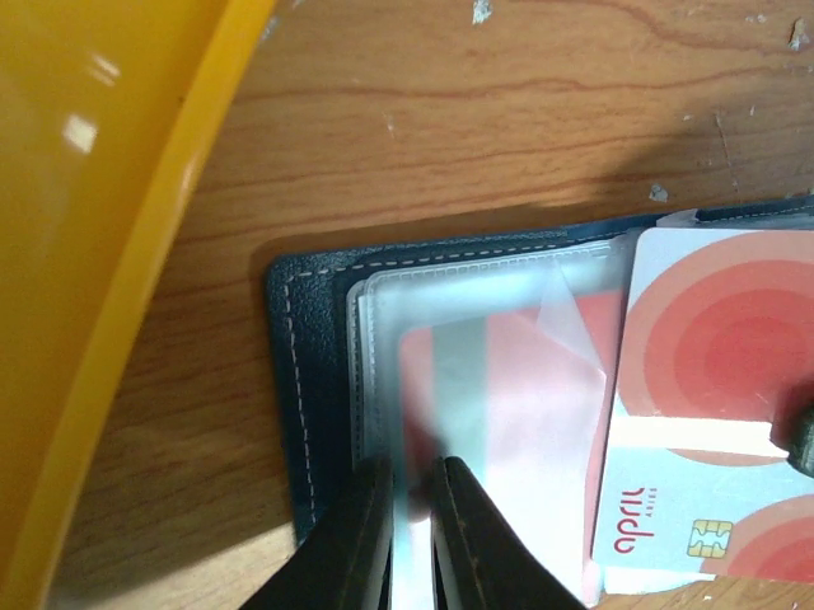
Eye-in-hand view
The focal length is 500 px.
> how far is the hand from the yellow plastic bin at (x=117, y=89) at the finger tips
8.1 cm
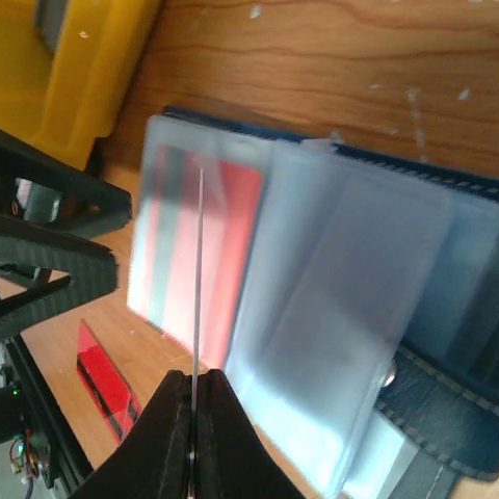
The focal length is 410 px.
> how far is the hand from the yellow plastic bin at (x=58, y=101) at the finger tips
15.7 cm
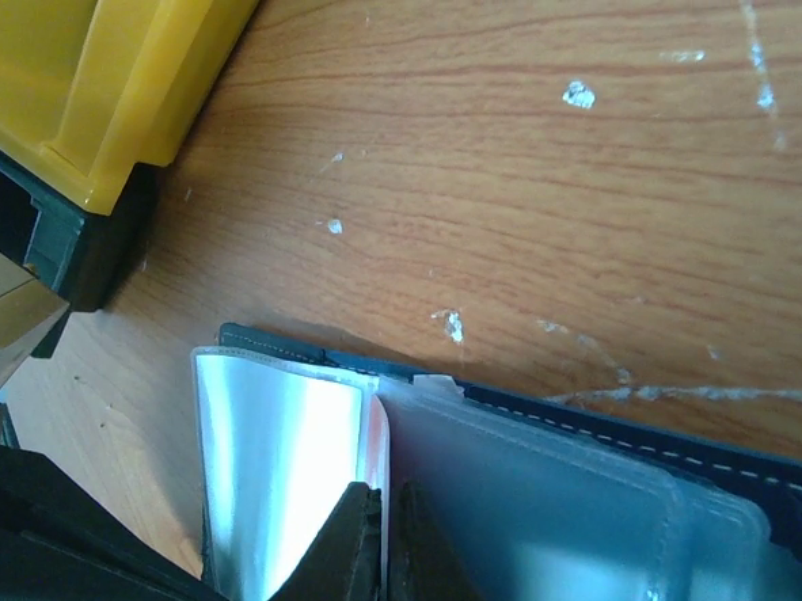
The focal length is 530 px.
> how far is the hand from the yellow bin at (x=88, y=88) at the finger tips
16.3 cm
